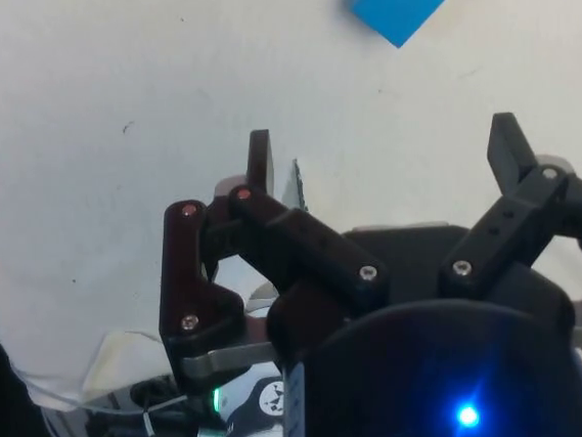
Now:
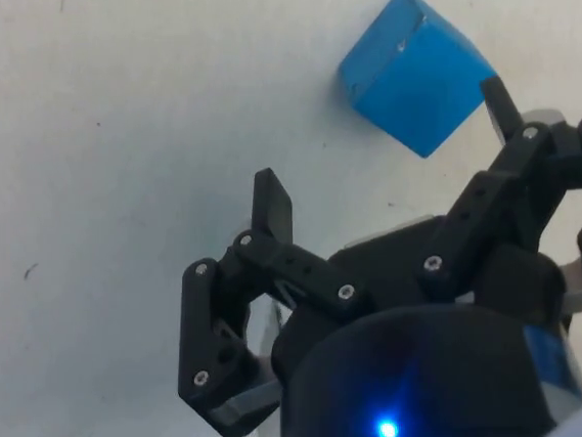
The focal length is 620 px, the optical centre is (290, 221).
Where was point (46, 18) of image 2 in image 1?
out of view
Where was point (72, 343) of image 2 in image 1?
[150, 185]
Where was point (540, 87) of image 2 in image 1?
[483, 8]
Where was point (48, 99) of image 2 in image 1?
[152, 0]
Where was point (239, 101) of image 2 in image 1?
[277, 8]
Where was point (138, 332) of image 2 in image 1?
[197, 180]
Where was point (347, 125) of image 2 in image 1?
[350, 29]
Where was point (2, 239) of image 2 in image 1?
[111, 101]
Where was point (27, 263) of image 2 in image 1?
[126, 120]
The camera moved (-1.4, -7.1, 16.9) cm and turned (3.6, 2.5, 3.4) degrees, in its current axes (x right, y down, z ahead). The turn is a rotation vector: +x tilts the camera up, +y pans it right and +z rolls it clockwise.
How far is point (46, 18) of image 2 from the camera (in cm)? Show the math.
Same point in image 1: out of view, so can't triangulate
Depth ≈ 29.5 cm
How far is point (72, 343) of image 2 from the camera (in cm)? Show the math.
Same point in image 1: (150, 185)
Lens distortion: small
Corrected for the turn = (150, 185) rotated by (-3.6, -2.5, -3.4) degrees = (121, 233)
Shift in y = 233 - 343 = -110 px
Pixels from centre = 233 - 221 = 12 px
Depth = (focal length × move down - pixels from centre × move ahead) / shift = (620 × (-7.1) - 12 × 16.9) / (-110) = (-4402 - 202.8) / (-110) = -4604.8 / (-110) = 41.9 cm
